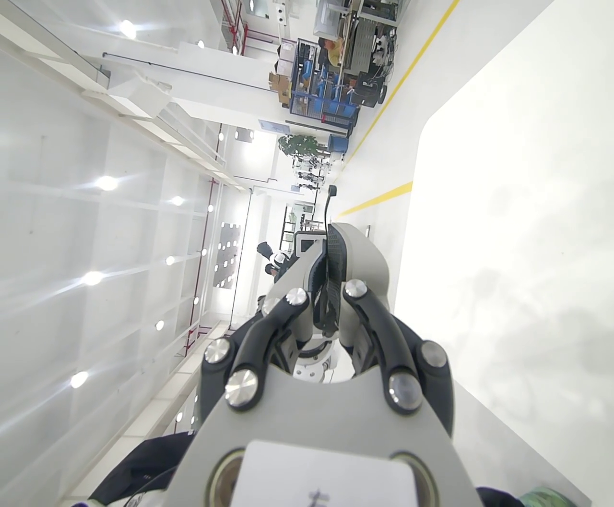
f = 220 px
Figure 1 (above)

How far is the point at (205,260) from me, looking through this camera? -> roughly 24.7 feet
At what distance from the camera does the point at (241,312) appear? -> roughly 25.5 feet
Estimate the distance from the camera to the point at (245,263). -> roughly 25.2 feet
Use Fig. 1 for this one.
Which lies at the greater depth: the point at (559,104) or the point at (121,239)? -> the point at (121,239)
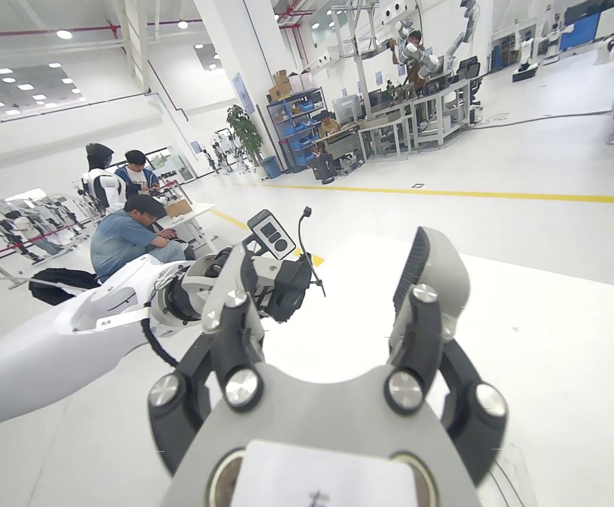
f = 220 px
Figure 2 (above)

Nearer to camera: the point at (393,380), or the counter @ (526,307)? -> the point at (393,380)
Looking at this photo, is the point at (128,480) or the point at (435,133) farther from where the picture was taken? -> the point at (435,133)
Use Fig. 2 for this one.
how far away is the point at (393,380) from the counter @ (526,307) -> roughly 1.8 feet
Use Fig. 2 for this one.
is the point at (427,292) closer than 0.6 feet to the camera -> yes
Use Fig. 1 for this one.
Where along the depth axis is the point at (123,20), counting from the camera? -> roughly 13.8 feet
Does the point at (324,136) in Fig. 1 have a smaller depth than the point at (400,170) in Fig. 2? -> no
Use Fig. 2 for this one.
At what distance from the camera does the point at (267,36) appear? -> roughly 14.3 feet
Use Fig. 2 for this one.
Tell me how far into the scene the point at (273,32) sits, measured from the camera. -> roughly 14.4 feet
